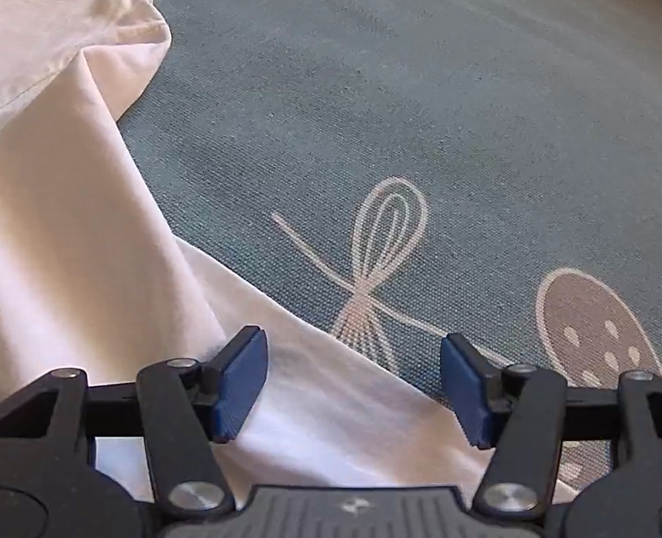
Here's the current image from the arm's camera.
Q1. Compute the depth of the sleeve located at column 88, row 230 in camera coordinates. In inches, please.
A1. The sleeve located at column 88, row 230 lies at roughly 5.6 inches from the camera.

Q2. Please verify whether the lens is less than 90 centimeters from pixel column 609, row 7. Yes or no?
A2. yes

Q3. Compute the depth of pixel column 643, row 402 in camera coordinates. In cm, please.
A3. From the lens, pixel column 643, row 402 is about 7.8 centimeters away.

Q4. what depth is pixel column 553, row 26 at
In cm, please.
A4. Measured from the camera, pixel column 553, row 26 is 32.3 centimeters away.

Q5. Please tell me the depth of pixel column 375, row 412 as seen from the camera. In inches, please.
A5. Seen from the camera, pixel column 375, row 412 lies at a depth of 5.7 inches.

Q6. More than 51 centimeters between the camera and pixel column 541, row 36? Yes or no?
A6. no

